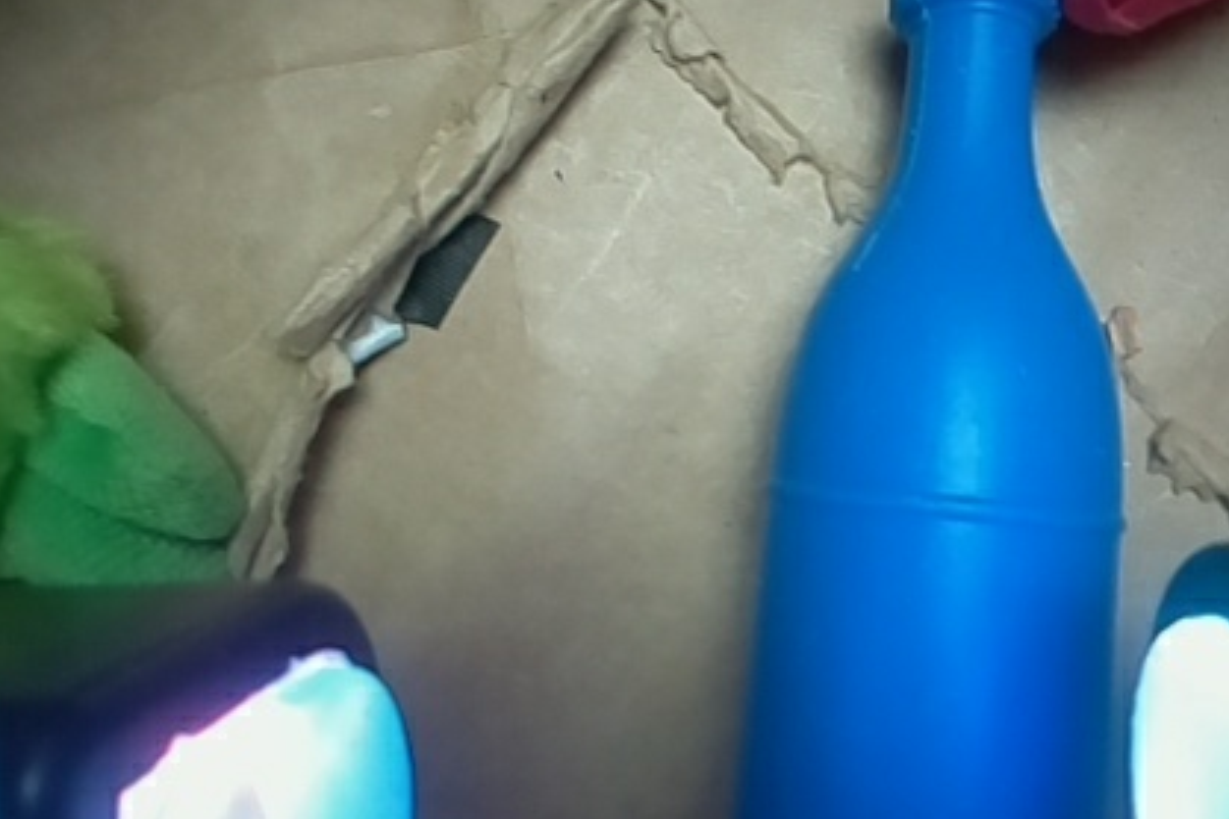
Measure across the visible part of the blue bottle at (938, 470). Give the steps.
Actual span ≈ 3.1 cm
Opposite edges: (777, 457), (1120, 486)
Apparent span = √((1120 − 777)² + (486 − 457)²) = 344 px
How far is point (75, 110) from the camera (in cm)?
11.0
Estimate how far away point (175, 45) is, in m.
0.11
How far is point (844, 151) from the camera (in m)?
0.11
